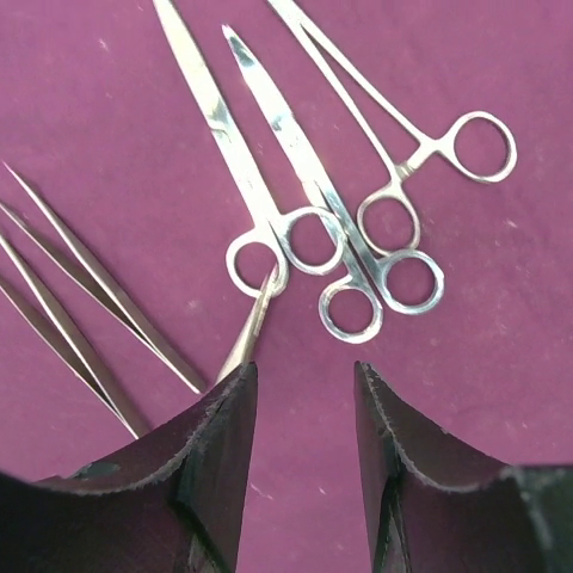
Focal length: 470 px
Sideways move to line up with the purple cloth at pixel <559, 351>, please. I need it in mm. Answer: I'd say 107 millimetres to the right.
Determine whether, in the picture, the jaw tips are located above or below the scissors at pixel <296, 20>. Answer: The jaw tips appear below the scissors at pixel <296, 20> in the picture.
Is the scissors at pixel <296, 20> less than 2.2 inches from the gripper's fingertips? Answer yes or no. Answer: No.
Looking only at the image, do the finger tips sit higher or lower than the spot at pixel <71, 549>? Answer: In the image, the finger tips appear higher than the spot at pixel <71, 549>.
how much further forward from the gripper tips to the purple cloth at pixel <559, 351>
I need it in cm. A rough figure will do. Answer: Roughly 3 centimetres.
